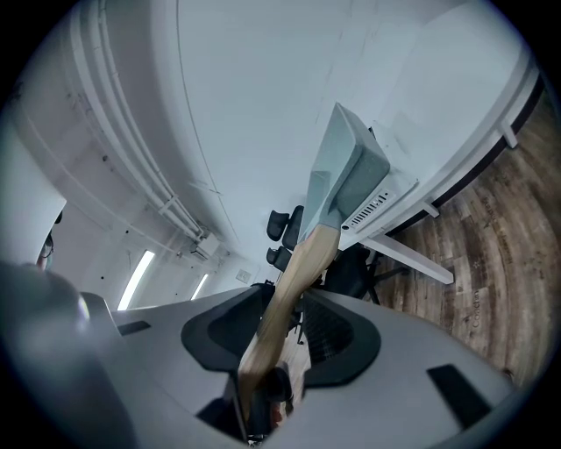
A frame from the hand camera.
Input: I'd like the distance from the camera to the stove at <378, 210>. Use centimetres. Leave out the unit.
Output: 27.9
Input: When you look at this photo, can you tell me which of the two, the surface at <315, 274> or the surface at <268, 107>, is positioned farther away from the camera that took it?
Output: surface at <268, 107>
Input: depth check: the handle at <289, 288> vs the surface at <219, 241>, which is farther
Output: surface at <219, 241>
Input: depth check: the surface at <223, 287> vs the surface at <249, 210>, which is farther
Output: surface at <223, 287>
